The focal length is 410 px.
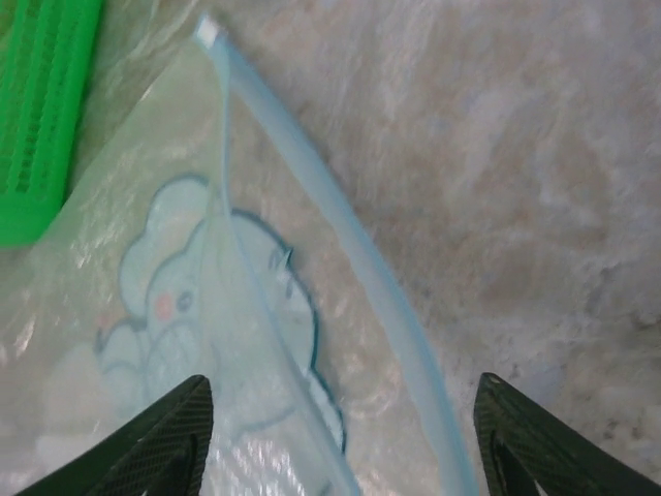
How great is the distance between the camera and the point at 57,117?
0.253 meters

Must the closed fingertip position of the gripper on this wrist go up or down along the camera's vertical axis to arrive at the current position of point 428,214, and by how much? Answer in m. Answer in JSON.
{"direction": "up", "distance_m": 0.047}

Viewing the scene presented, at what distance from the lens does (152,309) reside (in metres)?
0.220

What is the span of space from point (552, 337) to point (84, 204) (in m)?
0.276

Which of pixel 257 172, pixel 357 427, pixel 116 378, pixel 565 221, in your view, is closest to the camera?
pixel 565 221

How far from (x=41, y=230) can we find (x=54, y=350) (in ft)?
0.260

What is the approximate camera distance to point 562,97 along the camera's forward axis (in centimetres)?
13.3

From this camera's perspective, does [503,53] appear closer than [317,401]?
Yes

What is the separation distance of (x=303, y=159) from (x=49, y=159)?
0.590ft

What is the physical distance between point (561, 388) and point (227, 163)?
17.1cm

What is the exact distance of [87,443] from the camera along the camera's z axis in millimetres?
229

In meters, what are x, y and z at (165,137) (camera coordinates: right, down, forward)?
(-0.096, -0.063, 0.229)

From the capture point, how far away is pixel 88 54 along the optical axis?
10.49 inches

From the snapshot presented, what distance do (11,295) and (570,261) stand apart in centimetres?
35.9

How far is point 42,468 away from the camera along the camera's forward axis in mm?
243

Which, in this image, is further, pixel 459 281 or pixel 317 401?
pixel 317 401

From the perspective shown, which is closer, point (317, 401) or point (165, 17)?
point (317, 401)

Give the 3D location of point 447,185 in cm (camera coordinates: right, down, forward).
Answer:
(4.2, -2.3, 14.9)

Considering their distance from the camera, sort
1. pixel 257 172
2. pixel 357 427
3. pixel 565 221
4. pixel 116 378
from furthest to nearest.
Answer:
1. pixel 116 378
2. pixel 257 172
3. pixel 357 427
4. pixel 565 221

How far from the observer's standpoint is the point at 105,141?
25.8 cm

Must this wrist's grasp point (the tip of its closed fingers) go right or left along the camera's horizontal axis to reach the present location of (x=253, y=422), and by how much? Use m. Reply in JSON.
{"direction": "left", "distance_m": 0.038}

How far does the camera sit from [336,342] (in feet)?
0.539

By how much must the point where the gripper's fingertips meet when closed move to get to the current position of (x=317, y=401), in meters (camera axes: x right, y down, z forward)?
(-0.009, 0.028, 0.071)

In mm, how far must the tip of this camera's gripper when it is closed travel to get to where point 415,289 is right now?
65

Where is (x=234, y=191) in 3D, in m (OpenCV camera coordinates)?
(-0.049, -0.028, 0.199)

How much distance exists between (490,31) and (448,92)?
0.083 ft

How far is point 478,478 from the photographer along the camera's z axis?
134 mm
